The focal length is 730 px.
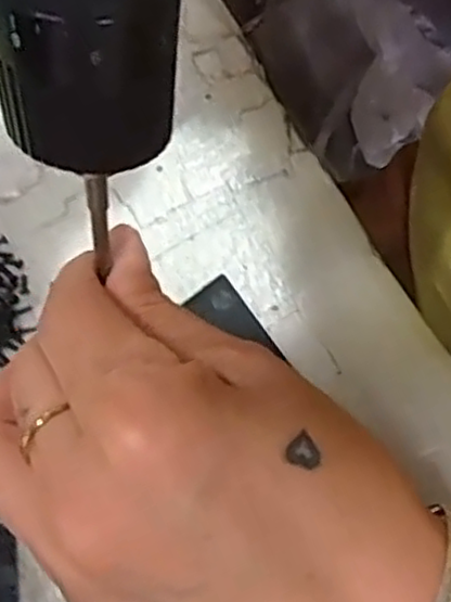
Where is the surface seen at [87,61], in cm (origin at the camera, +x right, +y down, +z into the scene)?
(-2.2, -3.9, 13.5)

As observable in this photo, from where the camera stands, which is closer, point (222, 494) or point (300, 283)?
point (222, 494)

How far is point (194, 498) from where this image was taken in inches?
5.52

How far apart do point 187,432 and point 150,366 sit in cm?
1.6

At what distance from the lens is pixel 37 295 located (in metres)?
0.30

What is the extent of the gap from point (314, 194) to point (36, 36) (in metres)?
0.18

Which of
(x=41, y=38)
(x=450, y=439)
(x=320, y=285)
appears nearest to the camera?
(x=41, y=38)

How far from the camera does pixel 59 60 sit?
0.14m

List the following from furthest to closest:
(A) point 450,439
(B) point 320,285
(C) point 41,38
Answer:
(B) point 320,285
(A) point 450,439
(C) point 41,38

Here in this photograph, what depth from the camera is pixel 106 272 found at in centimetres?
19.1

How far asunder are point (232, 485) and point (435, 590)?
52 mm

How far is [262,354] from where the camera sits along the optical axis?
0.573 ft

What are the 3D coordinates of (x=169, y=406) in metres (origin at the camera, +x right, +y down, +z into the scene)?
(-0.010, 0.020, 0.141)

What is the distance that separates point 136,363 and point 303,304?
147mm

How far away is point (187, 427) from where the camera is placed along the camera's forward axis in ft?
0.46

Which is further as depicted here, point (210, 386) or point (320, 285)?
point (320, 285)

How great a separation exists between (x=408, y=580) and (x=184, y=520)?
0.05 metres

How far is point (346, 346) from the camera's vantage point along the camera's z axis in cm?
27.7

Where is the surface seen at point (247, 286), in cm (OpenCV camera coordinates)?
(0.9, -0.5, 29.2)

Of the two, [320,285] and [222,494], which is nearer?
[222,494]

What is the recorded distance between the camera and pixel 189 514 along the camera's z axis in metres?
0.14

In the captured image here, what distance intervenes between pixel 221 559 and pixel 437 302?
0.827 feet

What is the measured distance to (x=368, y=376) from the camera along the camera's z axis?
10.70 inches
